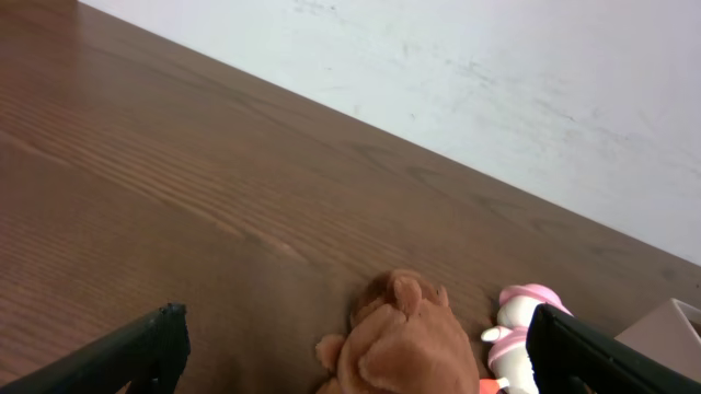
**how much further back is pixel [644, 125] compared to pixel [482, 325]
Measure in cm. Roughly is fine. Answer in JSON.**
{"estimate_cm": 20}

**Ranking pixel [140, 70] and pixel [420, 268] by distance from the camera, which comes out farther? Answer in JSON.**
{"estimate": "pixel [140, 70]"}

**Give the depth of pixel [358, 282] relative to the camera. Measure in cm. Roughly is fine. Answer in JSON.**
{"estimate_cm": 32}

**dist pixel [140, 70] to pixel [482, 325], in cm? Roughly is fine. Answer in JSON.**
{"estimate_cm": 52}

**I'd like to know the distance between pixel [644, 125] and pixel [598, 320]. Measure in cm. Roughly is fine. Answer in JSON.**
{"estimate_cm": 32}

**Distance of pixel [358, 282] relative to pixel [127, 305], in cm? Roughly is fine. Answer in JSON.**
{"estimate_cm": 18}

